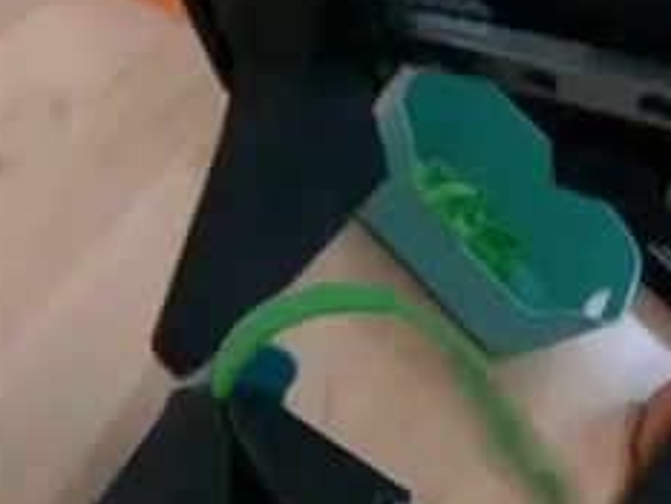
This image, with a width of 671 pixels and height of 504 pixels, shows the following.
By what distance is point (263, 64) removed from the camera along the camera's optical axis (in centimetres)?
17.0

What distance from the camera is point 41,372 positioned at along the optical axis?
12.51 inches

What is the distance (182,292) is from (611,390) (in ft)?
1.49

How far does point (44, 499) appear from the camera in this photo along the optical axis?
0.29m

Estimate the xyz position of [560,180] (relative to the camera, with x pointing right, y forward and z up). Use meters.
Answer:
(0.041, 0.191, 0.014)

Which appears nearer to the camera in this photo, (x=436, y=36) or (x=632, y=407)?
(x=436, y=36)

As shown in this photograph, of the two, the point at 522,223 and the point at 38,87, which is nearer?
the point at 38,87

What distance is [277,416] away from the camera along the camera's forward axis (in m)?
0.10

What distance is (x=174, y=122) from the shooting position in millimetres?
442

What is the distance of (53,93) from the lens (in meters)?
0.40

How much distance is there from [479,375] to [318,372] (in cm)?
10.9

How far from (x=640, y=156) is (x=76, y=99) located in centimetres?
28.6

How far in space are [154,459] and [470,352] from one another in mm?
425

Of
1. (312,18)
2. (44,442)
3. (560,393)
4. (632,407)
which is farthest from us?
(632,407)

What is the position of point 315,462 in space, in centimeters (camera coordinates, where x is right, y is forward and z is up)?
(-0.2, 8.4, -1.9)

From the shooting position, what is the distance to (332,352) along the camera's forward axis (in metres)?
0.43

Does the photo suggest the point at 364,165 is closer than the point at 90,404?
Yes

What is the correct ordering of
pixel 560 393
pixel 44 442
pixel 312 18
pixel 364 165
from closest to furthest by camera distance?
pixel 312 18
pixel 364 165
pixel 44 442
pixel 560 393

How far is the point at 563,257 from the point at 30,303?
32.4 centimetres

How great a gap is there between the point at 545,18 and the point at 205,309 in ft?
0.25

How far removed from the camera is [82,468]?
308mm

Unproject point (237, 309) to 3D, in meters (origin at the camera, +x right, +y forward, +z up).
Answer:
(-0.017, 0.161, -0.010)

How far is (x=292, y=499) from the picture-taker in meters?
0.08
